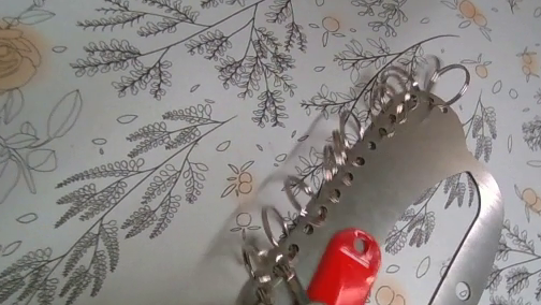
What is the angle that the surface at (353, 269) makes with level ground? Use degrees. Approximately 7 deg
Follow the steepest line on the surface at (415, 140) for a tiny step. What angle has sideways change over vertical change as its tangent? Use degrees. Approximately 90 deg
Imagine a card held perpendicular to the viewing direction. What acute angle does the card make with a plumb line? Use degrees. Approximately 63 deg
